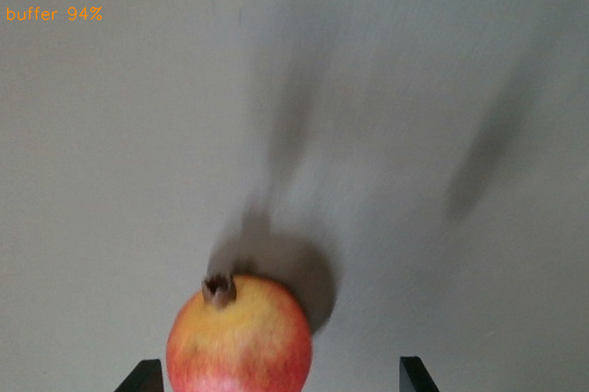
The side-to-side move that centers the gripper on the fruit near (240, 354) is 2 centimeters to the left.
